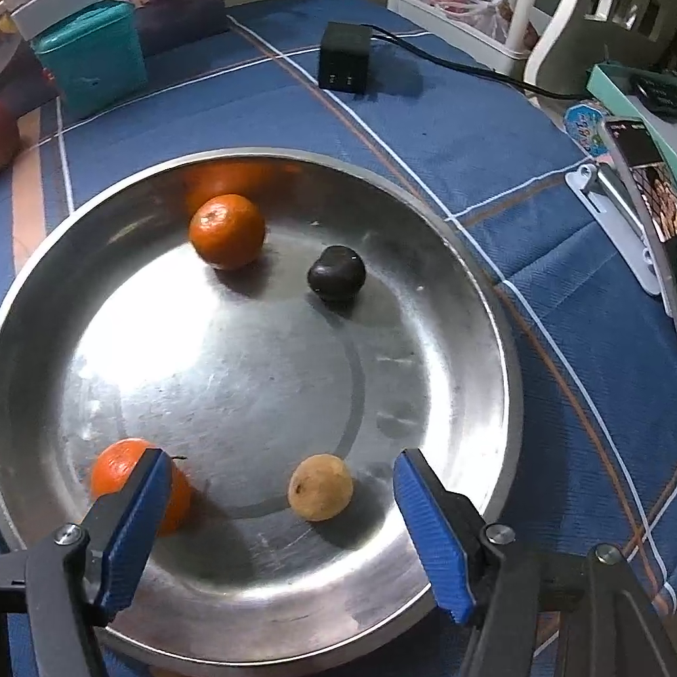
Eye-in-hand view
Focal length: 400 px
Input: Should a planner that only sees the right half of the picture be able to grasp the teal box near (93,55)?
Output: No.
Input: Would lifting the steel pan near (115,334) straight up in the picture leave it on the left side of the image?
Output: Yes.
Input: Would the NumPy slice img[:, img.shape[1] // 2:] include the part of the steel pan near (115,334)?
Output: No.
